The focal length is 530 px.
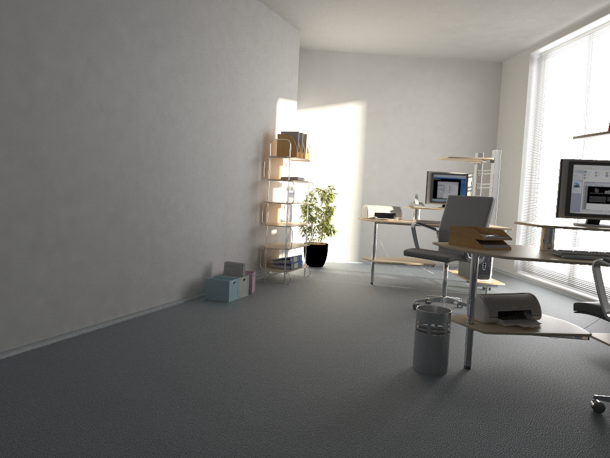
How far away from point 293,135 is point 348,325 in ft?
8.45

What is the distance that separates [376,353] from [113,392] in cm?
163

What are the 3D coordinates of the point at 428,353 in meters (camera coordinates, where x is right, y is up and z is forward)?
(0.71, -0.72, 3.06)

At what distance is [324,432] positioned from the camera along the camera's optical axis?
7.51 ft

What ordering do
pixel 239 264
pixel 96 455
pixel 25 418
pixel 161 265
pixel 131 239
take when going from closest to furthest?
pixel 96 455 < pixel 25 418 < pixel 131 239 < pixel 161 265 < pixel 239 264

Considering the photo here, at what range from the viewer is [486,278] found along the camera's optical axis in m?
5.68

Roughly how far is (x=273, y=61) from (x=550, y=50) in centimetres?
352

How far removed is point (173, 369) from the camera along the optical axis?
2970 mm

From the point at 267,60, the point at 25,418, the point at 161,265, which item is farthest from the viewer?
the point at 267,60

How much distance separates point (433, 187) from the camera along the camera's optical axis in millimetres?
6071

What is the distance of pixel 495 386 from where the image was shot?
294 cm

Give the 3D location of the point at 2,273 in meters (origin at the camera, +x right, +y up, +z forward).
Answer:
(-1.72, -0.25, 3.01)

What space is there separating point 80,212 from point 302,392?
1.93 m

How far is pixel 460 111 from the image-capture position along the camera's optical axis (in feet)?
25.1

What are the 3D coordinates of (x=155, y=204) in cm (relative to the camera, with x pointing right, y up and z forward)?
(-120, 20, 422)

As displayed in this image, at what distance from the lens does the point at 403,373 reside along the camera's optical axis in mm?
3074

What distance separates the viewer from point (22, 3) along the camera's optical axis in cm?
301

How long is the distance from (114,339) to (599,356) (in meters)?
3.27

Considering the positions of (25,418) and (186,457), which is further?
(25,418)

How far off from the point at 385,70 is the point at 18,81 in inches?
216

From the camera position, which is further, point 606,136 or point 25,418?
point 606,136

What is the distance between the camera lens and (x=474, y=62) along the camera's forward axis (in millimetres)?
7612
